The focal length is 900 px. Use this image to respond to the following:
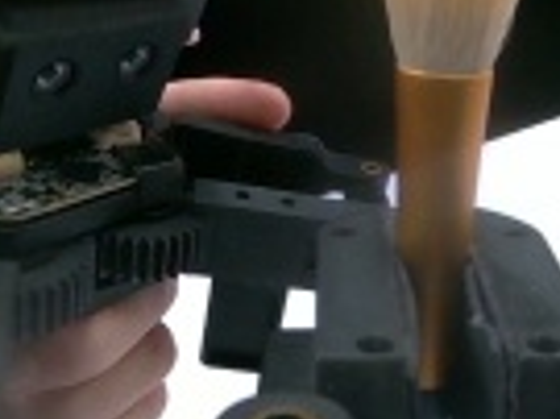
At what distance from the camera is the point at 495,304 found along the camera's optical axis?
0.084 meters

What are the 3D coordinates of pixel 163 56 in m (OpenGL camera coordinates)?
(-0.023, 0.031, -0.187)

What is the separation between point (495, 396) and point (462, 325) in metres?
0.015

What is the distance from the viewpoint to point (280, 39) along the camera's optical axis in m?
1.085

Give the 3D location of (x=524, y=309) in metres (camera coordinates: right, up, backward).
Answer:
(0.023, -0.009, -0.082)

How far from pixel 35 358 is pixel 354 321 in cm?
13.4

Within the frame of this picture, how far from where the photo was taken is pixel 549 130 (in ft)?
1.743

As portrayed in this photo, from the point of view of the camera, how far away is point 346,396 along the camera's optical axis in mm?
76

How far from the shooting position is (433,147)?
8.9 centimetres

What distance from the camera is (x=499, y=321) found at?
0.081 metres

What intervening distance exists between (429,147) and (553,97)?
4.294 ft

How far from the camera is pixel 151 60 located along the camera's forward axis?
0.610ft

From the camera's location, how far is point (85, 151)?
19.0cm

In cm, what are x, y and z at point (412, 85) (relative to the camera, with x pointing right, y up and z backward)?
(1.3, 1.2, -8.7)

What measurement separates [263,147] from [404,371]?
14.1 cm

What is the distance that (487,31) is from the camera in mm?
83
